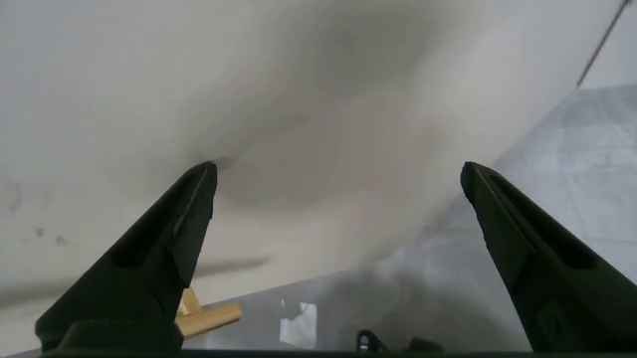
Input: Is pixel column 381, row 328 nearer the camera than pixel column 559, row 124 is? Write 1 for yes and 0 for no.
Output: 0
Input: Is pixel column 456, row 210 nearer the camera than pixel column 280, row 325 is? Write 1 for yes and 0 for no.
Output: 1
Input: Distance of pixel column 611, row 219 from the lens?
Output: roughly 22 inches
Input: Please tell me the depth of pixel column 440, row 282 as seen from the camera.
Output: roughly 26 inches
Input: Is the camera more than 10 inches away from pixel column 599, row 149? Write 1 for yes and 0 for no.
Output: 1
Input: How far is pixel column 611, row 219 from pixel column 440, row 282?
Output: roughly 12 inches
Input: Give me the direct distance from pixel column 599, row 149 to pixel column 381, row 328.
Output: roughly 21 inches
